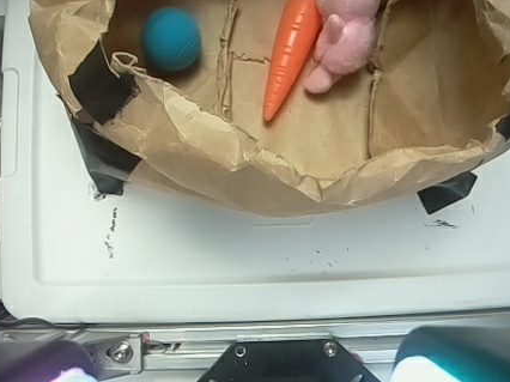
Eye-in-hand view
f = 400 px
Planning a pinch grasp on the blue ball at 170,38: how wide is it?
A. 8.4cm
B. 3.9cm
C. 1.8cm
B
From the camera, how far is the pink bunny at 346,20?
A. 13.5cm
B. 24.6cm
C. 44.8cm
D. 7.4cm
B
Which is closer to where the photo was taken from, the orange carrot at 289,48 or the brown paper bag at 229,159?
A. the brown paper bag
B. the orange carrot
A
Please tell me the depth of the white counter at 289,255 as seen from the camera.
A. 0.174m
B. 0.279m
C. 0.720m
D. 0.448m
B
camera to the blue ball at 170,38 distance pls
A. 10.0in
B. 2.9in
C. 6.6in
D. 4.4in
A
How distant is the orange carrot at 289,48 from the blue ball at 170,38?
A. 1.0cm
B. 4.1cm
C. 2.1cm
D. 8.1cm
D
